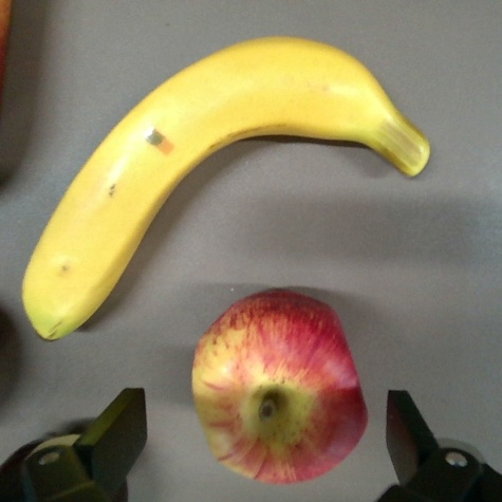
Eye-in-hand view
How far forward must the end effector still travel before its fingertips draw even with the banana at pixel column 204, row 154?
Approximately 11 mm
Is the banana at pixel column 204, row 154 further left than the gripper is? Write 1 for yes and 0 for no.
1
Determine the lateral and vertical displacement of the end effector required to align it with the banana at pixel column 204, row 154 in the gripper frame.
25 mm to the left; 104 mm up
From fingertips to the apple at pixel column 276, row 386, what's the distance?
Approximately 27 mm
